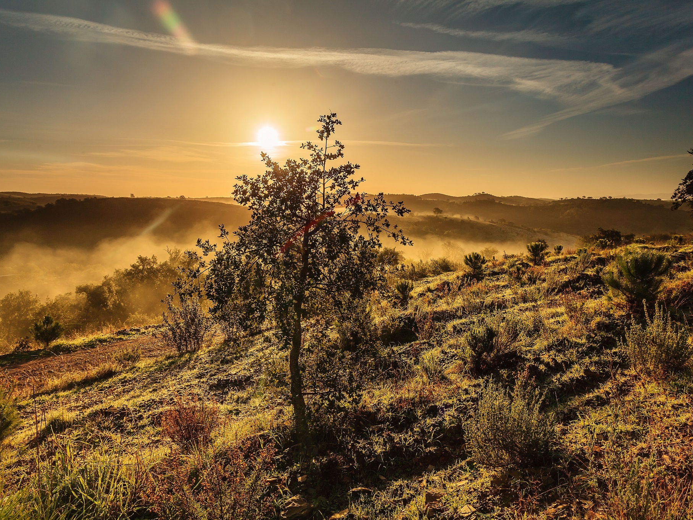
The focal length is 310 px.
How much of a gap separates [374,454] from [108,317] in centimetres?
3043

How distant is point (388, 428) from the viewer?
474cm

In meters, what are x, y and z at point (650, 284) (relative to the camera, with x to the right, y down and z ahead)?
(5.79, 0.46, 5.97)

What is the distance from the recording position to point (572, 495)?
9.20 feet

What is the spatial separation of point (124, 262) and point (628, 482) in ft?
266

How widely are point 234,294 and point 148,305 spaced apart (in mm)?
33135

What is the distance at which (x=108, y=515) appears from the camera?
132 inches

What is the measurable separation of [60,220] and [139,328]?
8800 cm

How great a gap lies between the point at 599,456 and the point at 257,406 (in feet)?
18.1

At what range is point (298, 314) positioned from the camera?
4328 mm

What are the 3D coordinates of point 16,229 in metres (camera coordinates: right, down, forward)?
(-76.99, -7.07, 74.09)

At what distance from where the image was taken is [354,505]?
3.44 meters

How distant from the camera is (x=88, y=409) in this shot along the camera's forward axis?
713 cm

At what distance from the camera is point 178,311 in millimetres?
12366

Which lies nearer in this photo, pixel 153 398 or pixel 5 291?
pixel 153 398

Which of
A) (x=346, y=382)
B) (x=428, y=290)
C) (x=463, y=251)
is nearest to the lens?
(x=346, y=382)

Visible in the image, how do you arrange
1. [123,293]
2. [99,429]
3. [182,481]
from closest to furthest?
[182,481] < [99,429] < [123,293]

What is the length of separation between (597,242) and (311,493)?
20361mm

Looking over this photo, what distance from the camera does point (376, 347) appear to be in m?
4.70

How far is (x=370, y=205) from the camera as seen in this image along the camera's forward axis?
13.4 feet

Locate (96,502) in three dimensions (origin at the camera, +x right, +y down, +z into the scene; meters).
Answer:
(-2.61, 2.54, 3.31)

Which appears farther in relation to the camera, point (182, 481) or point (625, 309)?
point (625, 309)

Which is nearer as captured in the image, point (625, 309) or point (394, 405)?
point (394, 405)
